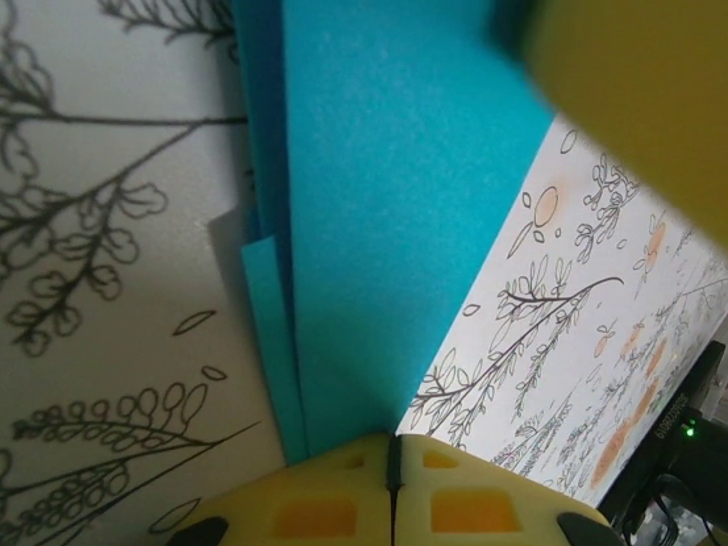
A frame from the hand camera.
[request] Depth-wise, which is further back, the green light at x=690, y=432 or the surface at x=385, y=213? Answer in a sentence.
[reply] The green light at x=690, y=432 is farther.
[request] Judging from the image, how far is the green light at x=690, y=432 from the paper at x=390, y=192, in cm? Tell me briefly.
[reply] 37.5 centimetres
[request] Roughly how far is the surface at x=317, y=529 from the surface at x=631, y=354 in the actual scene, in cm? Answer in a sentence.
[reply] That's roughly 18.4 centimetres.
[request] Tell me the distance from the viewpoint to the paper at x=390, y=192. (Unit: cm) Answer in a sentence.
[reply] It's 6.1 centimetres away.
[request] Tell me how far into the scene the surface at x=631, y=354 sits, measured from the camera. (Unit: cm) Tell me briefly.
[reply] Looks like 21.2 centimetres.
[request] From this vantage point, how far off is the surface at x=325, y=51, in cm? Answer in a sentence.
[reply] I'd estimate 4.8 centimetres.
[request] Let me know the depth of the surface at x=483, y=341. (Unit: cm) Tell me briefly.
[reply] Close to 10.9 centimetres.
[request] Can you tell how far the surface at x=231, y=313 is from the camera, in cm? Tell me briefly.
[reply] 6.0 centimetres.
